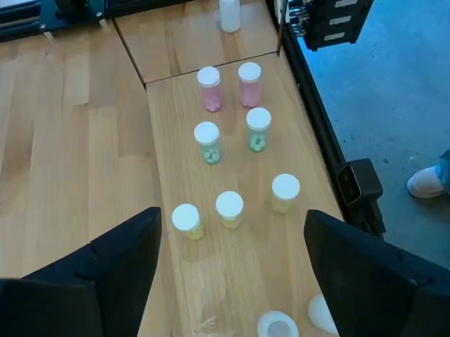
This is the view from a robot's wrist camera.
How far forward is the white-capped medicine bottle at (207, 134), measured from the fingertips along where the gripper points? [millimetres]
~226 mm
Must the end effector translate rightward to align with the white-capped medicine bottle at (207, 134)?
no
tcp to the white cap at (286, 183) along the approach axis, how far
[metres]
~0.178 m
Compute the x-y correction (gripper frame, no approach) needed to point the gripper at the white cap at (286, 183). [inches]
right 2.6 in, then down 2.3 in
